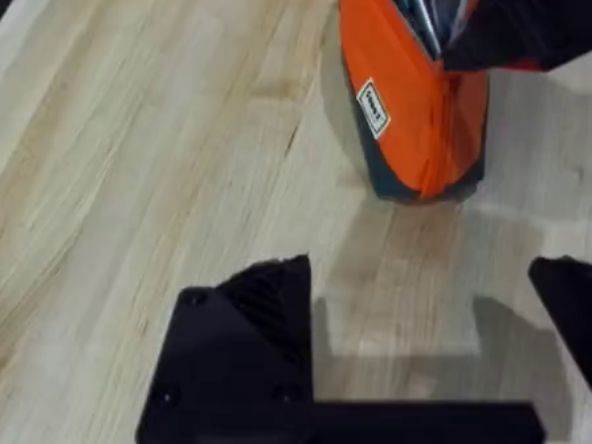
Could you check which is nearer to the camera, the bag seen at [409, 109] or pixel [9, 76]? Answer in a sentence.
I'd say the bag seen at [409, 109].

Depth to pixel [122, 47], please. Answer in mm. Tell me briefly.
439 millimetres from the camera.

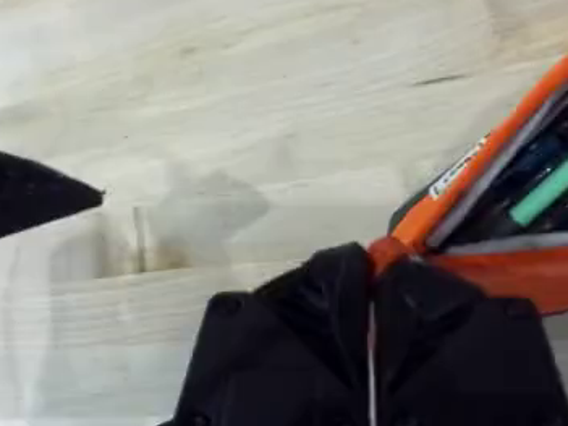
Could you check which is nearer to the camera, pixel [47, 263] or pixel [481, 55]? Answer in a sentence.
I'd say pixel [481, 55].

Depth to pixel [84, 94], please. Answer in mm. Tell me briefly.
451 millimetres from the camera.

